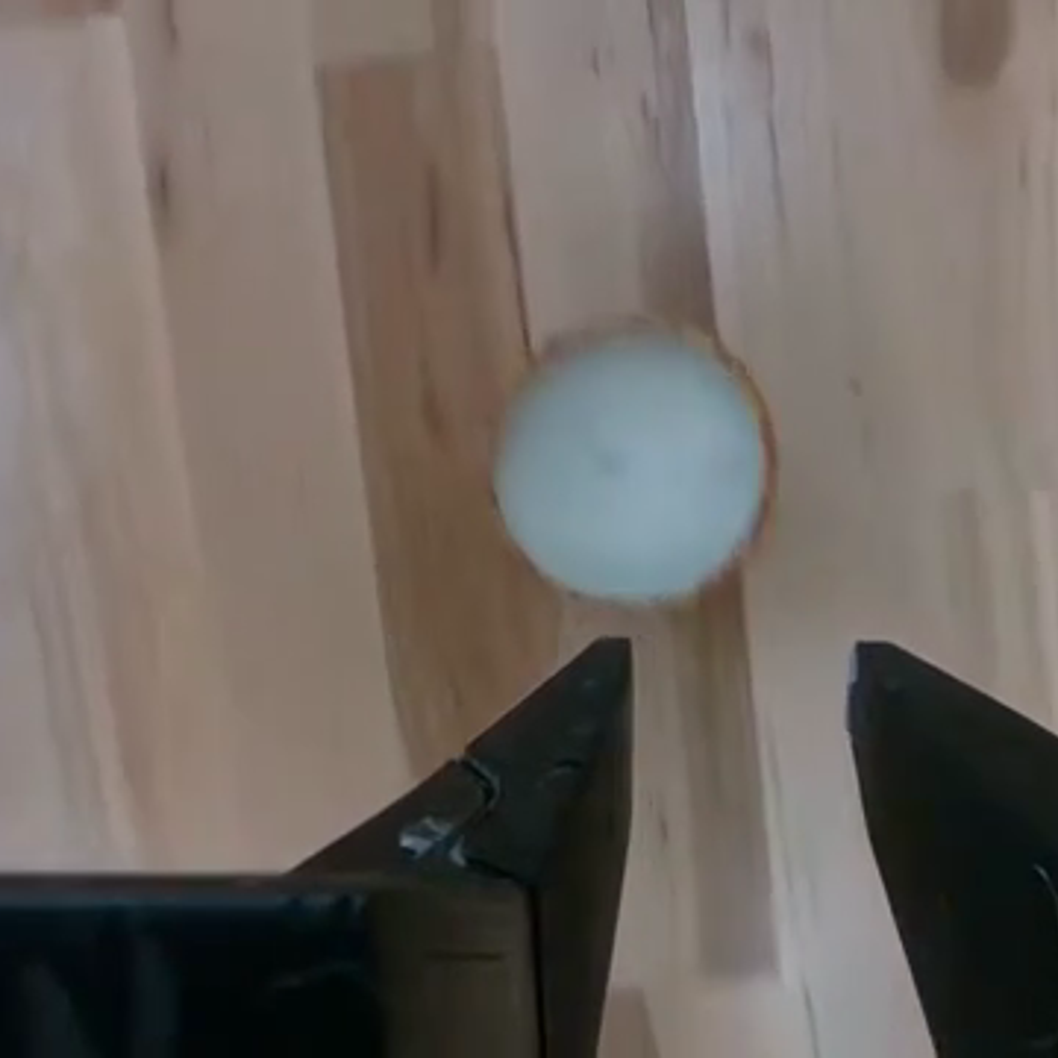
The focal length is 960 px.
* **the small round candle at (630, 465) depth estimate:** 19.4 centimeters
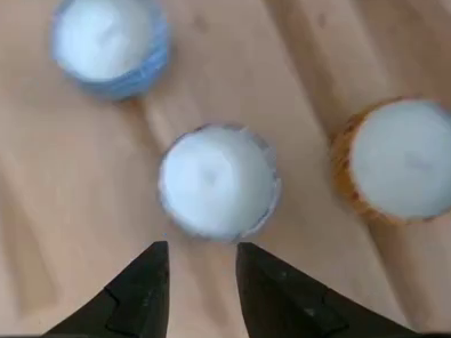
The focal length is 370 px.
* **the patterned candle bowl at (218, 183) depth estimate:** 18.2 centimeters
